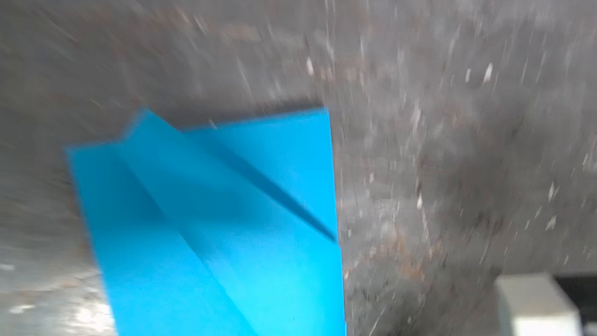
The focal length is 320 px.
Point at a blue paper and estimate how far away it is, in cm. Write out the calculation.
Pixel: (210, 207)
Endpoints: (108, 297), (341, 277)
Size in pixels = √((341 - 108)² + (297 - 277)²) = 234 px
Actual size ≈ 10.0 cm
Depth = focal length · actual size / size in pixels = 320 · 10.0 / 234 = 13.7 cm
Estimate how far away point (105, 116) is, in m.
0.107
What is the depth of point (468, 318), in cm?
21.7
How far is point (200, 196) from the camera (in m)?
0.123
